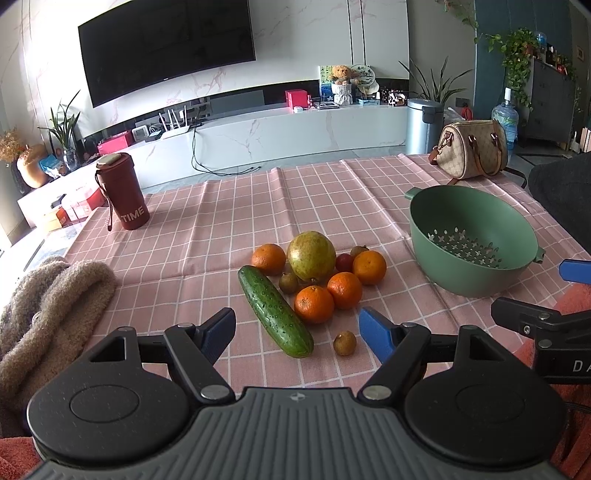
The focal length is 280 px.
At what distance from the camera does the cucumber located at x=275, y=312 appear (mm)? about 285 millimeters
What distance separates the colander located at x=472, y=240 from the camera (mm)? about 386 millimeters
Is it the case that the surface at x=225, y=135 is closer to the camera than the oranges located at x=314, y=304? no
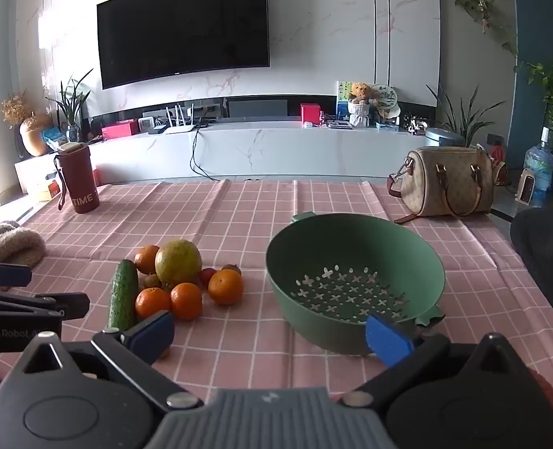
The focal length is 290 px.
At what distance from the camera does the colander located at x=355, y=282 appear (mm)? about 386 millimeters
What distance separates the surface at x=389, y=54 from the camera (mm)? about 1658 millimeters
Is it the case that the surface at x=515, y=186 is closer to the camera than the surface at x=201, y=25? no
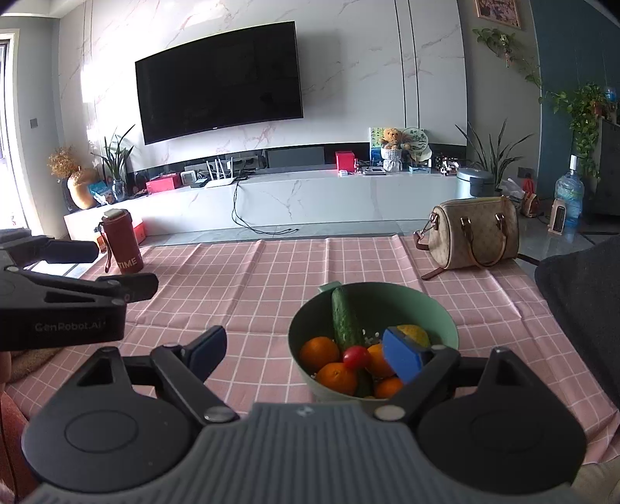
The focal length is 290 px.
At what distance from the camera does the tan handbag located at x=475, y=233 appear (mm)? about 503 millimeters
What distance separates the pink checked cloth located at x=271, y=279 from the camera (mm)? about 570 millimeters
Is it the case that the long cucumber located at x=343, y=322 is closer to the camera than the surface at x=436, y=71? yes
